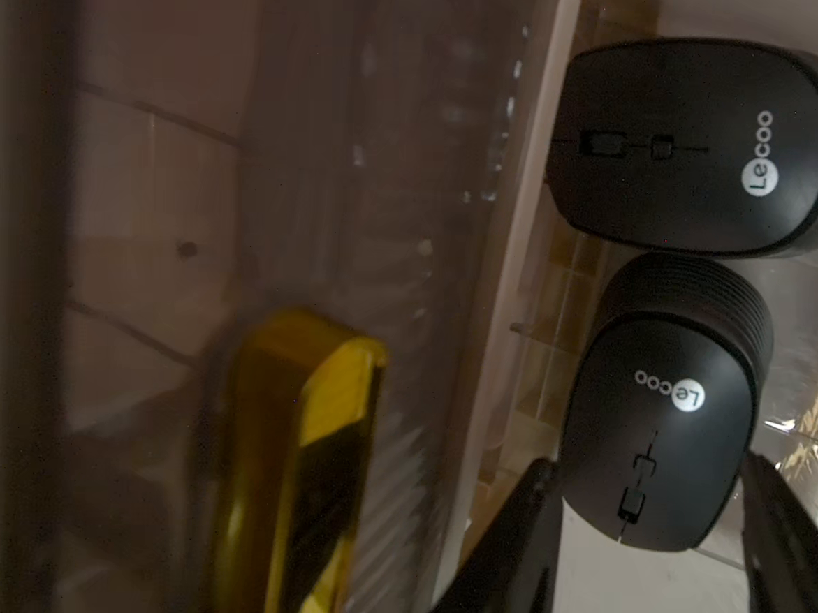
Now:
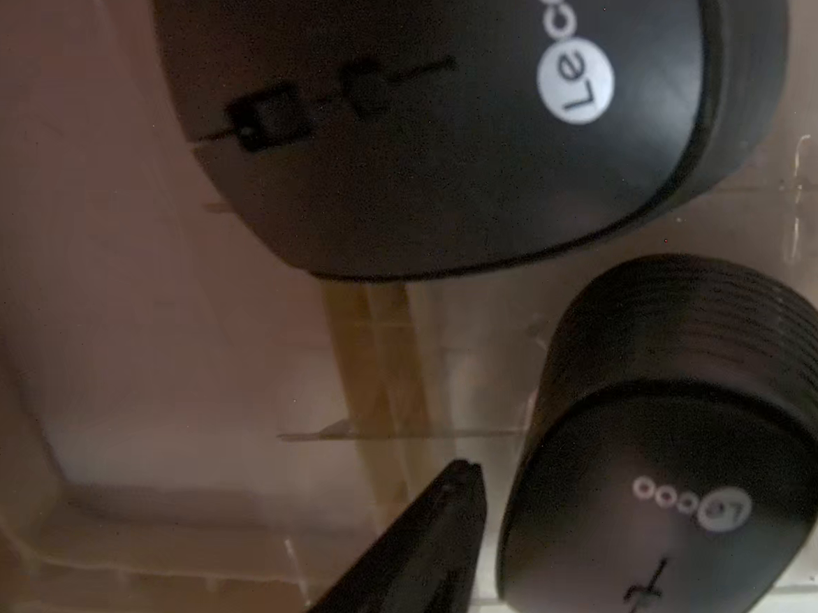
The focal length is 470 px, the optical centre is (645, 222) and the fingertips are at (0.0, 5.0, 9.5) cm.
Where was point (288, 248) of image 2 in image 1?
[566, 206]
